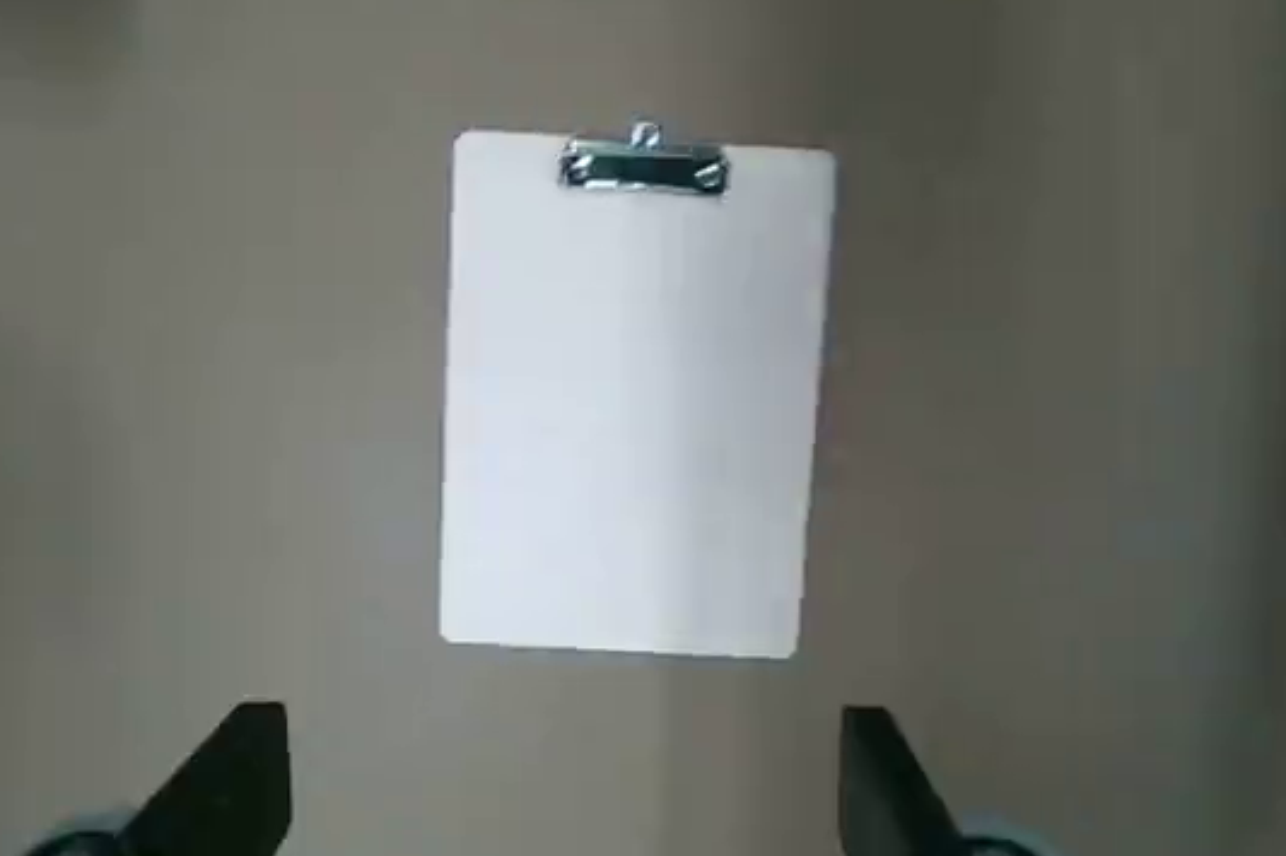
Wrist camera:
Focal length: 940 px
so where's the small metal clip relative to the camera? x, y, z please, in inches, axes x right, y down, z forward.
(0.5, -5.8, 21.4)
